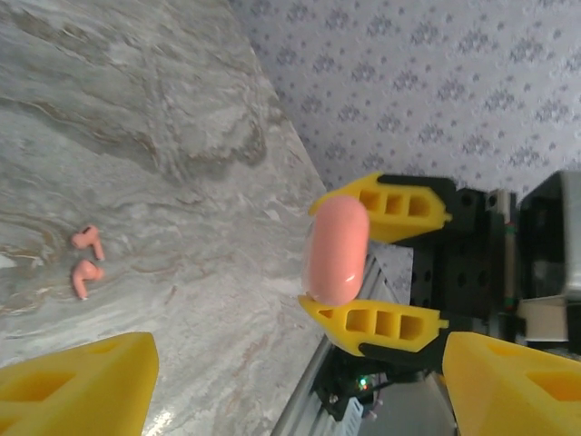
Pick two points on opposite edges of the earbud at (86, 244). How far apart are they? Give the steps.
Real span ≈ 1.9 cm
Edges: (76, 247), (99, 241)
Span in pixels = √((99 - 76)² + (247 - 241)²) = 24 px
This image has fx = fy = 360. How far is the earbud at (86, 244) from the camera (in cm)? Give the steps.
Depth = focal length × real span / span in pixels = 360 × 1.9 / 24 = 28.5 cm
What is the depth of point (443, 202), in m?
0.159
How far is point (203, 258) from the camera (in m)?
0.415
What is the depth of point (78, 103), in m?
0.352
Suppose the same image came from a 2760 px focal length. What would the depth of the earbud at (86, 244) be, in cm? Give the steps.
Depth = focal length × real span / span in pixels = 2760 × 1.9 / 24 = 218.5 cm
